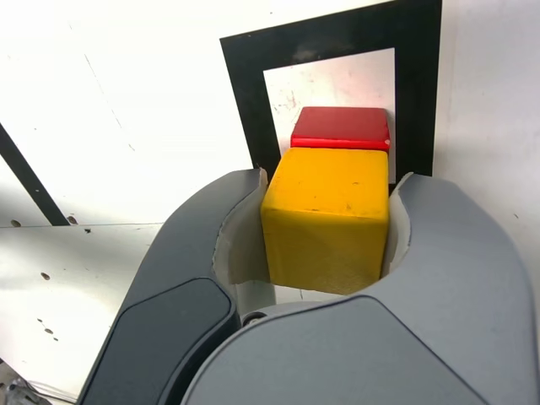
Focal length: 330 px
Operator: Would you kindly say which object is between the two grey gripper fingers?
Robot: The yellow block is between the two grey gripper fingers.
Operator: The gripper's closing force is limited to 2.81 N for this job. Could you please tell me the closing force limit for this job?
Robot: 2.81 N
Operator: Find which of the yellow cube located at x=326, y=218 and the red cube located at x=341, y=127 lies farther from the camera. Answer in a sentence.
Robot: My answer is the red cube.
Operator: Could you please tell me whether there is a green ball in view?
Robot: No, there is no green ball in view.
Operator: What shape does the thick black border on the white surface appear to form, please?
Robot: The thick black border appears to form a square outline.
